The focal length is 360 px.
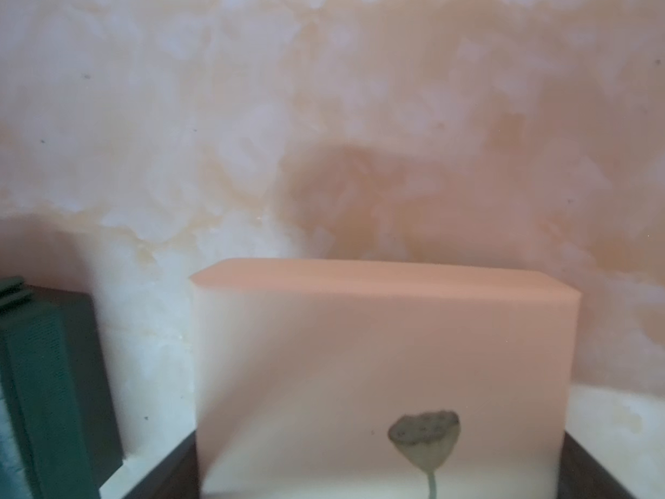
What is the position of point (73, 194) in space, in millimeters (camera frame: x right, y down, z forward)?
(-93, -19, 145)

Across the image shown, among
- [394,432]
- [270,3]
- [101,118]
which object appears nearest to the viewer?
[394,432]

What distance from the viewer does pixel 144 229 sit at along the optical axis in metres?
0.139

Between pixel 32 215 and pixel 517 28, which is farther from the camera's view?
pixel 32 215

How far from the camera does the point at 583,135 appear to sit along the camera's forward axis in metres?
0.087

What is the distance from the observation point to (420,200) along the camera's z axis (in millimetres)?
105

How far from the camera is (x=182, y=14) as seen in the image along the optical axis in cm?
11.3

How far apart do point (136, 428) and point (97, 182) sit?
0.099 m

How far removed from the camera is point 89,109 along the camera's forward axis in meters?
0.133

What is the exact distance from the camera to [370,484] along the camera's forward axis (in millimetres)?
83

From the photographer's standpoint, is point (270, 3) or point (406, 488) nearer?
point (406, 488)

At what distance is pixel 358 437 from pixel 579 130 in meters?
0.089

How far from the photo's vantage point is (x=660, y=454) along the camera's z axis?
10.1 centimetres

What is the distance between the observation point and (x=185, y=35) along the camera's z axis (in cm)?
11.5

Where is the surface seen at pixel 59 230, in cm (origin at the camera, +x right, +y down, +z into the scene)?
(-10.3, -0.7, 15.1)

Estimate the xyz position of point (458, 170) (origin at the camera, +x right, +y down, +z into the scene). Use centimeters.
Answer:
(3.6, -2.1, 9.9)

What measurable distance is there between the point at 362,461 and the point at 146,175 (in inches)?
4.33

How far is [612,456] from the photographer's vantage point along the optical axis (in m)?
0.106

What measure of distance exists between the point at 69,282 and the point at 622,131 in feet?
0.642

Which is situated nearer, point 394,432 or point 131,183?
point 394,432

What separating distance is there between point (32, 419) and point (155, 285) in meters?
0.055

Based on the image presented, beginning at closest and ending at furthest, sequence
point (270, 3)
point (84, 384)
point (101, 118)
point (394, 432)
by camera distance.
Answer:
point (394, 432), point (270, 3), point (101, 118), point (84, 384)

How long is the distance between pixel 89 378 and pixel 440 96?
163 mm
